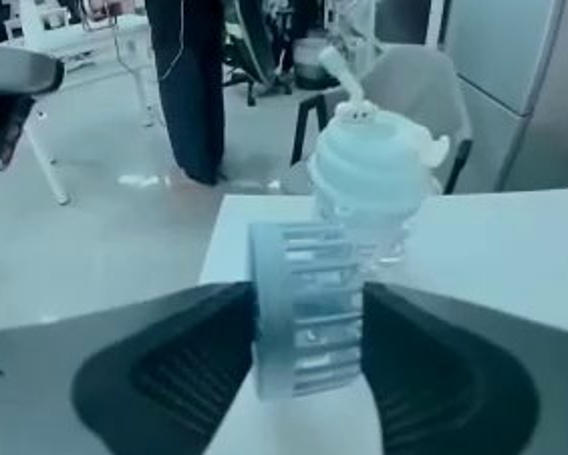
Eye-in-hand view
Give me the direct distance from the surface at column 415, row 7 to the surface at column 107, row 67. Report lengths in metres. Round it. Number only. 1.94
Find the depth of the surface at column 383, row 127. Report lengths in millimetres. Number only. 204
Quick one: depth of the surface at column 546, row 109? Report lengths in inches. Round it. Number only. 26
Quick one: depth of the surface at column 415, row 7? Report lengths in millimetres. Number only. 1499
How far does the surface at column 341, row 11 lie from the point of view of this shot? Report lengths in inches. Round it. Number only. 95
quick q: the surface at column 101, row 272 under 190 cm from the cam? yep
